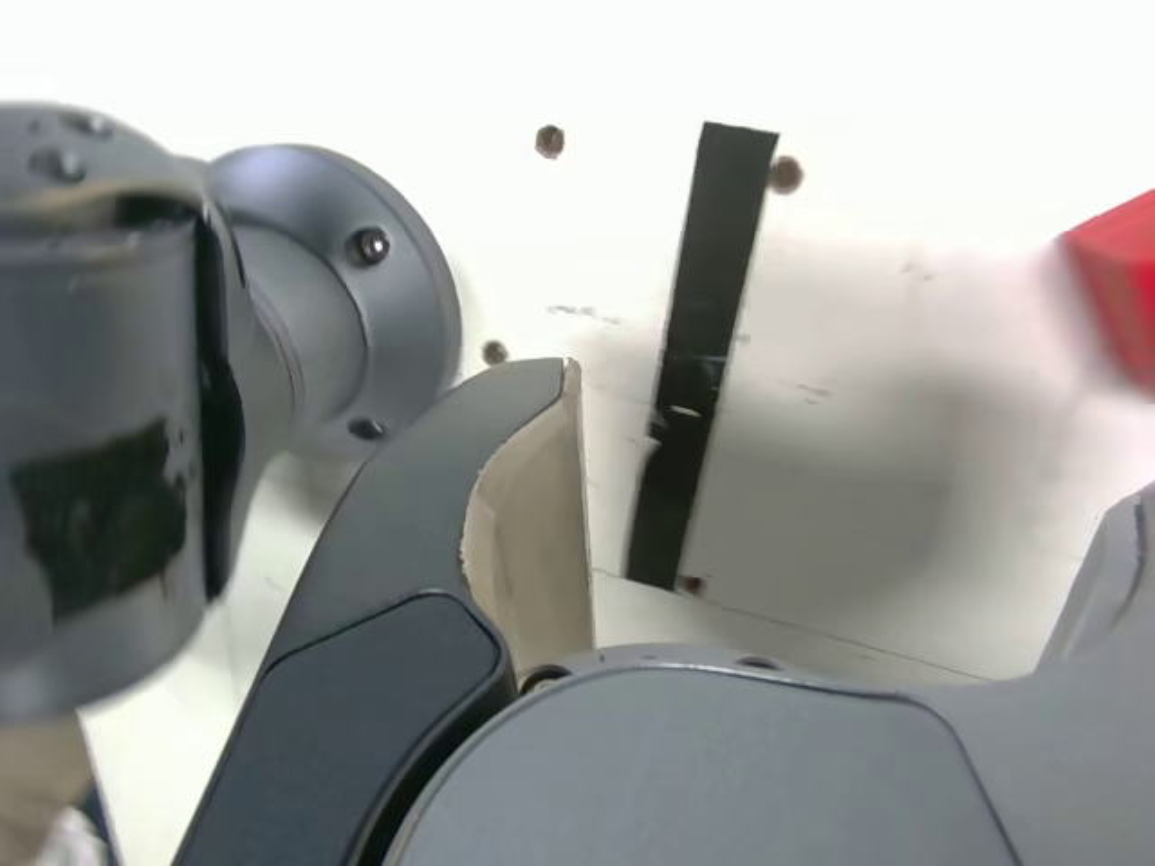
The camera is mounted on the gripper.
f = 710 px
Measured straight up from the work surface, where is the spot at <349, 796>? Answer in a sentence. Measured up from the work surface, the spot at <349, 796> is at 6.7 in.
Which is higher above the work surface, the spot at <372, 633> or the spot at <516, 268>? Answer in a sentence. Of the spot at <372, 633> and the spot at <516, 268>, the spot at <372, 633> is higher.
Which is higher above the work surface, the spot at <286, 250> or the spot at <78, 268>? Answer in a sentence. The one that's higher is the spot at <78, 268>.
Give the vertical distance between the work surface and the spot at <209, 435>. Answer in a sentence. Relative to the work surface, the height of the spot at <209, 435> is 3.3 in.
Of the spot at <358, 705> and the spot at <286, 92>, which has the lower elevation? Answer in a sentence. Of the spot at <358, 705> and the spot at <286, 92>, the spot at <286, 92> is lower.
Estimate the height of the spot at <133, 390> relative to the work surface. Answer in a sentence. Relative to the work surface, the height of the spot at <133, 390> is 4.2 in.
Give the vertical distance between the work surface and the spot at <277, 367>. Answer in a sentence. Relative to the work surface, the height of the spot at <277, 367> is 2.4 in.
